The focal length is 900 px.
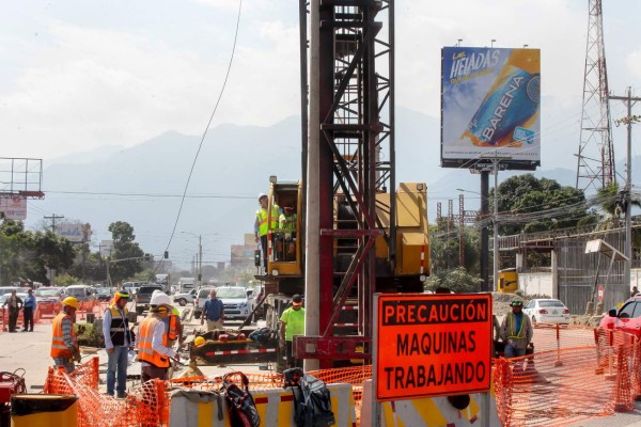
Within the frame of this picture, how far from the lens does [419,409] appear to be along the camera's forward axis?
8.35 meters

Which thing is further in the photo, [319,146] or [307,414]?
[319,146]

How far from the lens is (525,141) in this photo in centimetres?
6150

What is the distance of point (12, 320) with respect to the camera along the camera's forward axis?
3300 centimetres

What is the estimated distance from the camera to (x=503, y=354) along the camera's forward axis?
630 inches

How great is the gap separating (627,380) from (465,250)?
213ft

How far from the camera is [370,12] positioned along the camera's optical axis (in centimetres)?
1237

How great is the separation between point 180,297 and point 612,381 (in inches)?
1991

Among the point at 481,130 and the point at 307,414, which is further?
the point at 481,130

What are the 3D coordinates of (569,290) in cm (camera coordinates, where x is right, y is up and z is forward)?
(1414, -439, 5119)

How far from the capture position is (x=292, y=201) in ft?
59.9

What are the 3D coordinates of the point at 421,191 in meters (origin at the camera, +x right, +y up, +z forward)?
(1.99, 0.43, 17.84)

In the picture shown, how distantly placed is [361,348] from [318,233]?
1.83 m

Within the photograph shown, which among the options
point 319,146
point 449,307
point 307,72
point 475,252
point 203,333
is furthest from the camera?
point 475,252

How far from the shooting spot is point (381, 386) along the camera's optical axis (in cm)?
682

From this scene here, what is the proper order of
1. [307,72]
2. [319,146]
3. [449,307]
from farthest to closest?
[307,72]
[319,146]
[449,307]

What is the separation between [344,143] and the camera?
13.6 meters

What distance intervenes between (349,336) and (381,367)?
528 centimetres

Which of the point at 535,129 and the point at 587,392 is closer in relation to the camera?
the point at 587,392

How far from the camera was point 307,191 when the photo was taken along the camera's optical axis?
1210 centimetres

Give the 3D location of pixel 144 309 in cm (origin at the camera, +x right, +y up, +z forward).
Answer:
(-816, -444, 4194)

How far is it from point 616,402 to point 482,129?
48.8 meters

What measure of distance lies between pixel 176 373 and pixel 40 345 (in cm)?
1074
